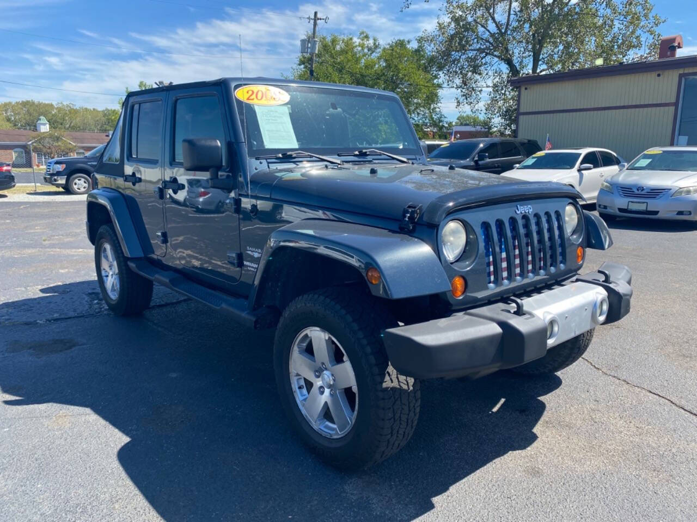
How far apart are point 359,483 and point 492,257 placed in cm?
128

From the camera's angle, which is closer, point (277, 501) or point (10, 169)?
point (277, 501)

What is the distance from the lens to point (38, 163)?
206 ft

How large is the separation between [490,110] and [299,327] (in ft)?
87.6

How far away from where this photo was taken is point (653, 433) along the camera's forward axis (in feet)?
10.5

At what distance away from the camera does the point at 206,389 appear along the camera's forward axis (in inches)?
150

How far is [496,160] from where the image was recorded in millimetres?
14539

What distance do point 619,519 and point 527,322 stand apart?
0.93m

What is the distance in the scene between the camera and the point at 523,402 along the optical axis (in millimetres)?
3607

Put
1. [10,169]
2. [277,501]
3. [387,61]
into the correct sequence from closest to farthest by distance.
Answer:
[277,501], [10,169], [387,61]

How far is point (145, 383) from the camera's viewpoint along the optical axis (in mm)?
3930

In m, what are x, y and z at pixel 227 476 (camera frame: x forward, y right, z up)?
(2.82, -0.60, -1.06)

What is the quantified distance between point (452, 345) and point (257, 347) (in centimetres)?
253

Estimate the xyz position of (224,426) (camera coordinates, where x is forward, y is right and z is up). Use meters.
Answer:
(3.31, -0.72, -0.96)

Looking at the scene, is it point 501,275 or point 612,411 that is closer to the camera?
point 501,275

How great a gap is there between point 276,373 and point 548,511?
1.50m

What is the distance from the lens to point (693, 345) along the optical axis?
4.50 m

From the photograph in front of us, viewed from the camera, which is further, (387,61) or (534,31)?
(387,61)

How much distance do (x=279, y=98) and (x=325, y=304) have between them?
1.75 meters

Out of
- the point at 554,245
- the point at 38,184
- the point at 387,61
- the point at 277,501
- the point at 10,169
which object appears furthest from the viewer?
the point at 387,61

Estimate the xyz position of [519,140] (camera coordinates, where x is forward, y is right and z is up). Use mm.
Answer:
(15875, 4749, 3345)

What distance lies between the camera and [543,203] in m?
3.19

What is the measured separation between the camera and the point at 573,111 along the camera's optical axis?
19234 millimetres
